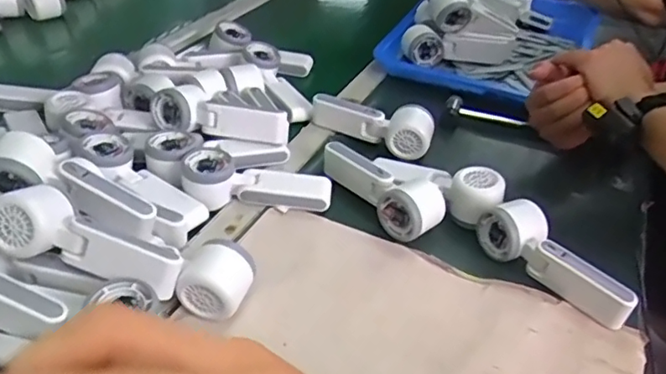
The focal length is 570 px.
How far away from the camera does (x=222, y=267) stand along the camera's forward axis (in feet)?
1.647

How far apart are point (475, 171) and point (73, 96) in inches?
19.51

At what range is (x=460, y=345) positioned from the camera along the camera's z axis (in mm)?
523

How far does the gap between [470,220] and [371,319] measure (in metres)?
0.180

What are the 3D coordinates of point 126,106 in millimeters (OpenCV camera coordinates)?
(-278, -107, 774)

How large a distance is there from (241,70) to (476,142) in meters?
0.357

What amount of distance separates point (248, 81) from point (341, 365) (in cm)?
46.4

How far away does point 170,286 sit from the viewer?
0.509m

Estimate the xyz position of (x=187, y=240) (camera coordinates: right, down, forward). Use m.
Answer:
(-0.152, 0.056, 0.600)

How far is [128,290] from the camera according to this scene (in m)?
0.480

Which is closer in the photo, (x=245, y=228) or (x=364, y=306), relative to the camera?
(x=364, y=306)

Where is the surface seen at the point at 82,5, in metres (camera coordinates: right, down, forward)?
(-0.494, -0.359, 1.144)

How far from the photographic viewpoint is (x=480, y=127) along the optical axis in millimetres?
840

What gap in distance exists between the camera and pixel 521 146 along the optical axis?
795mm

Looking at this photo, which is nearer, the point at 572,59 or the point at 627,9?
the point at 572,59

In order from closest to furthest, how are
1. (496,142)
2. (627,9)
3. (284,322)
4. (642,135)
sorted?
(284,322)
(642,135)
(496,142)
(627,9)

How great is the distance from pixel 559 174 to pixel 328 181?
1.180 feet

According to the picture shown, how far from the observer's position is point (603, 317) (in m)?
0.549

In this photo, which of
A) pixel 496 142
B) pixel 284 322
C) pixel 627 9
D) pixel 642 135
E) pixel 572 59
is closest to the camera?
pixel 284 322

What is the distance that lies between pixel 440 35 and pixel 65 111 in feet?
1.876

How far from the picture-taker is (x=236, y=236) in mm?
624

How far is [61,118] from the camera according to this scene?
0.681 metres

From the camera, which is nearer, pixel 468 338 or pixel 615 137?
pixel 468 338
